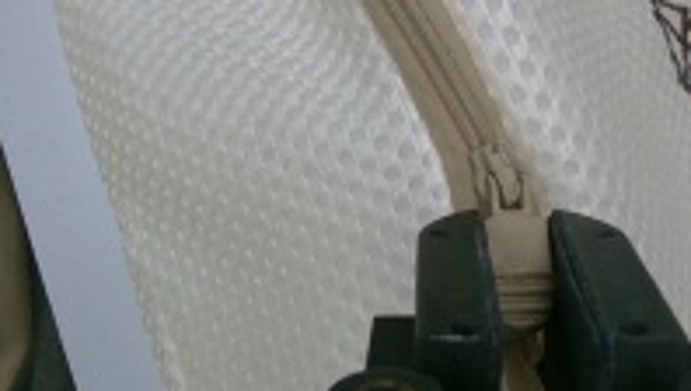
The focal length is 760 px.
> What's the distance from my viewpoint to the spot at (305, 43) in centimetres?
~11.1 centimetres
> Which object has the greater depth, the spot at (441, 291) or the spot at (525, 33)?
the spot at (525, 33)
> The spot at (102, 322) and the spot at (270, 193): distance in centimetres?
~7.6 centimetres
